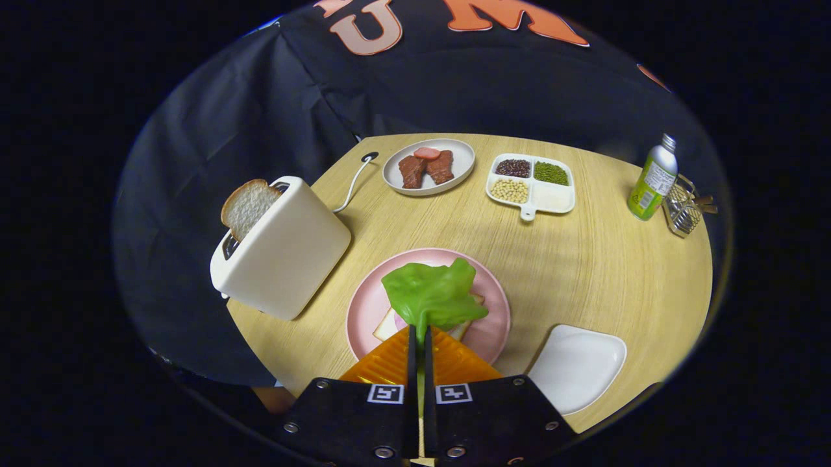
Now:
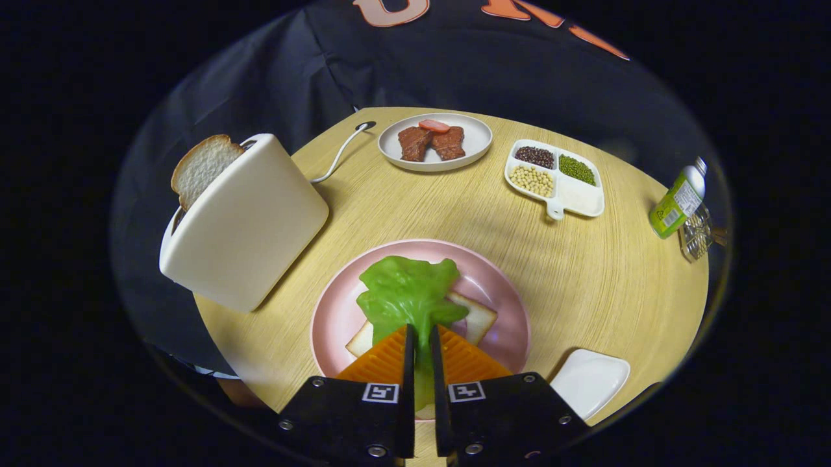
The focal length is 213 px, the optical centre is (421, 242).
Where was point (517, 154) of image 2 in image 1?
[497, 169]
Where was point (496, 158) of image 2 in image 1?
[480, 175]
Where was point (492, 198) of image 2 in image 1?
[477, 210]
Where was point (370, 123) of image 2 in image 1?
[373, 154]
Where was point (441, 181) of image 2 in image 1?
[437, 201]
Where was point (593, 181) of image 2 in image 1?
[566, 181]
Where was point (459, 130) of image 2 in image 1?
[448, 153]
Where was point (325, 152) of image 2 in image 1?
[339, 183]
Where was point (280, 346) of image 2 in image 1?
[319, 343]
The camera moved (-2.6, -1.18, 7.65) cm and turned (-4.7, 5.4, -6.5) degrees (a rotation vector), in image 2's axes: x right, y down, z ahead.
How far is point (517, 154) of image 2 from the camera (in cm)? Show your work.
In image 1: (497, 169)
Lens distortion: too large to triangulate
Depth ≈ 29.8 cm
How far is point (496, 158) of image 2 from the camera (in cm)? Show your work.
In image 1: (480, 175)
Lens distortion: too large to triangulate
Depth ≈ 31.5 cm
